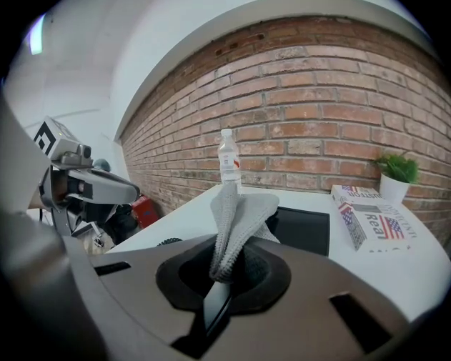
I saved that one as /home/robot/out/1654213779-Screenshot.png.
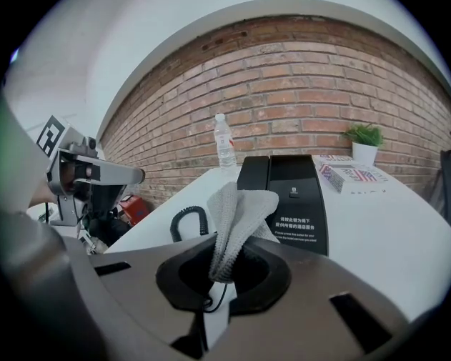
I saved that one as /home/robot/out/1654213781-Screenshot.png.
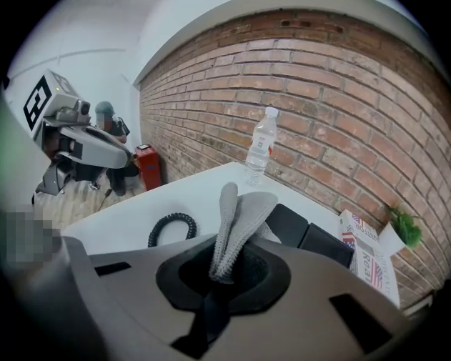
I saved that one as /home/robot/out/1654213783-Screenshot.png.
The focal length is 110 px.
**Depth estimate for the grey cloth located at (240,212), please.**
10.8 centimetres

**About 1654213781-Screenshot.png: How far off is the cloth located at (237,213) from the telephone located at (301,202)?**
7.7 centimetres

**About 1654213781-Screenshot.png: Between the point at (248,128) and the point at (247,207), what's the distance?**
41.4 centimetres

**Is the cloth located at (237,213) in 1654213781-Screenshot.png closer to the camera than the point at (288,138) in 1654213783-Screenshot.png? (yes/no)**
Yes

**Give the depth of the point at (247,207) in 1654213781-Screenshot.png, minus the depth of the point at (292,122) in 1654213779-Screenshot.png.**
-18.7 centimetres

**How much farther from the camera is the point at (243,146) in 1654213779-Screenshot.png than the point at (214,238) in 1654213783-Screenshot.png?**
32.6 centimetres

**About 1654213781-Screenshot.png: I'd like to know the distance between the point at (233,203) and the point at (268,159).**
11.2 centimetres

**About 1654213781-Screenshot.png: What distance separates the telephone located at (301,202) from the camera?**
11.0 centimetres

